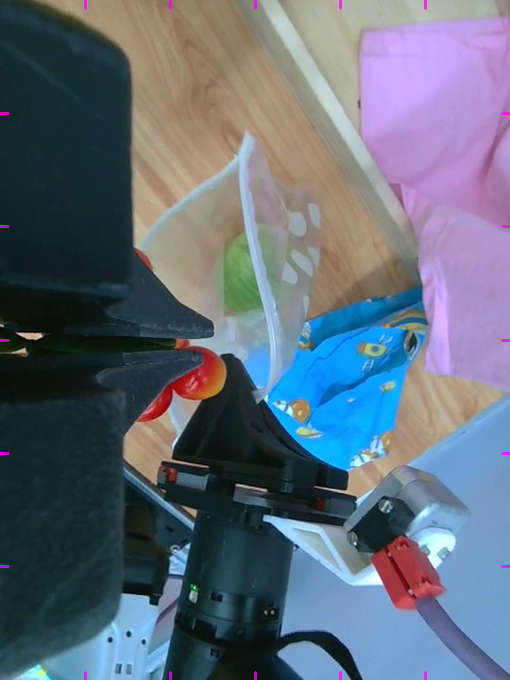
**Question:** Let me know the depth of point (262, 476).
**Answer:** Roughly 8.2 in from the viewpoint.

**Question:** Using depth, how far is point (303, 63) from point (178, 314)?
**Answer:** Roughly 14.6 in.

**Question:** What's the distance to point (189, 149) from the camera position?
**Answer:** Its depth is about 17.1 in.

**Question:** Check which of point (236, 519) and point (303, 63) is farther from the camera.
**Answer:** Point (303, 63).

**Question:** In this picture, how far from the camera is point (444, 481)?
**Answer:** That's 26.4 in.

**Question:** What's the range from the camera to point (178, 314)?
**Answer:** I'd say 4.4 in.

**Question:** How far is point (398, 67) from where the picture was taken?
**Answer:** I'd estimate 17.0 in.

